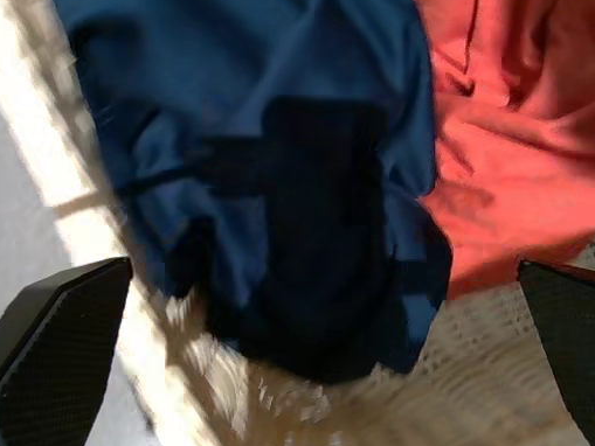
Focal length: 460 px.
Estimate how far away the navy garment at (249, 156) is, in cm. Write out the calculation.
Physical size ≈ 13.4 cm
Endpoints: (109, 172), (433, 137)
Size in the image = √((433 − 109)² + (172 − 137)²) = 326 px
Depth = focal length × physical size / size in the image = 460 × 13.4 / 326 = 18.9 cm
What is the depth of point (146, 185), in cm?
18.8
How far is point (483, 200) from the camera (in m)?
0.19
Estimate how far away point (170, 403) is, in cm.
17.1
